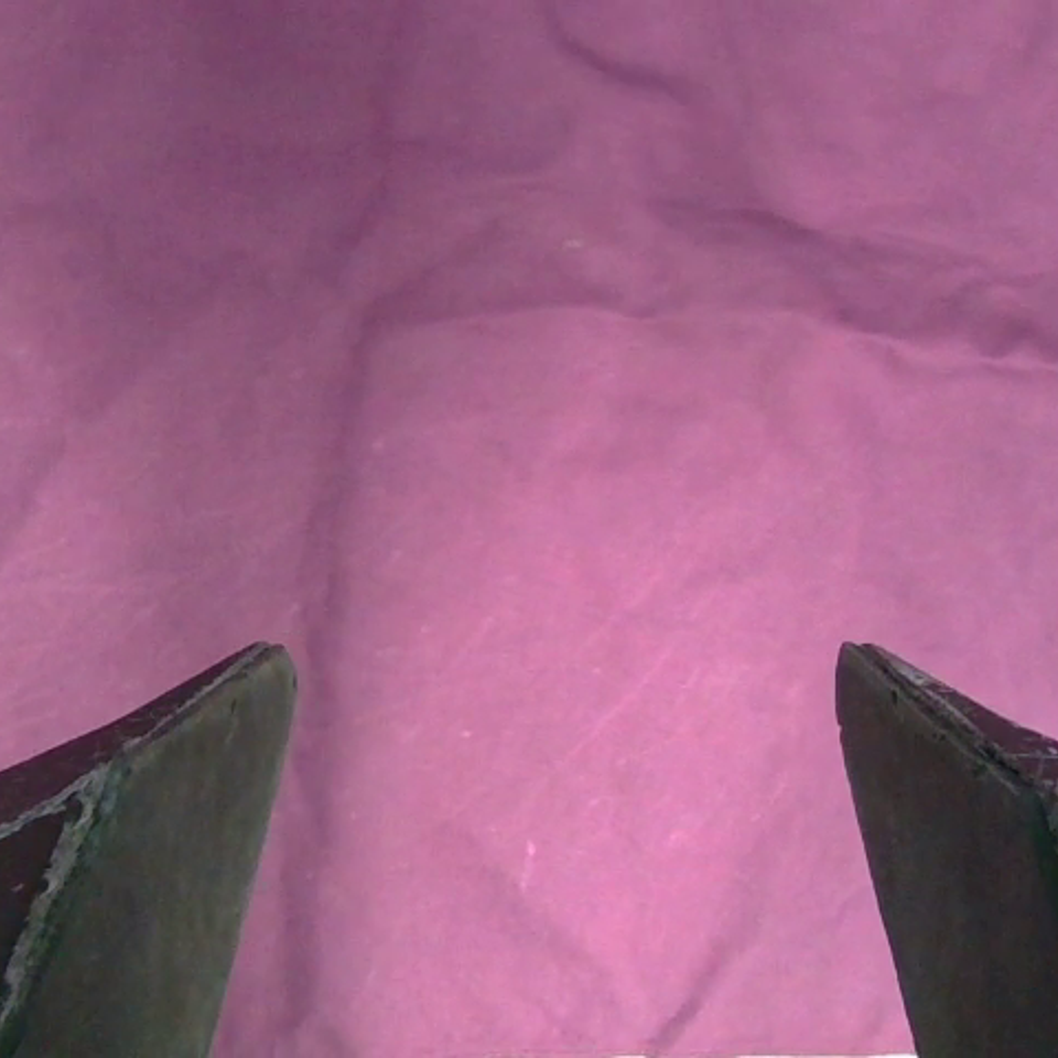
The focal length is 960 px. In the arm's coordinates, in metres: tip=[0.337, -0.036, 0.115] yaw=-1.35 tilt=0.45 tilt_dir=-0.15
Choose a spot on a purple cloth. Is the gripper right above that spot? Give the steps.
Purple cloth: at (567, 353)
Spot straight below the gripper: (496, 448)
Gap right in the picture ≈ 0.016 m
Gap up in the picture ≈ 0.023 m
Picture right, in the arm's axes = (cos(yaw), sin(yaw)) = (cos(-1.35), sin(-1.35)) = (0.219, -0.976)
Picture up, in the arm's axes = (-sin(yaw), cos(yaw)) = (0.976, 0.219)
Move = gap right * picture right + gap up * picture up = 0.016 * (0.219, -0.976) + 0.023 * (0.976, 0.219) = (0.026, -0.011) m
Target = tip + move = (0.337, -0.036) + (0.026, -0.011) = (0.363, -0.047) m
Distance to move = sqrt(0.026^2 + (-0.011)^2) = 0.028 m
Lined up (within 0.02 m)? 0.028 >= 0.02, so no
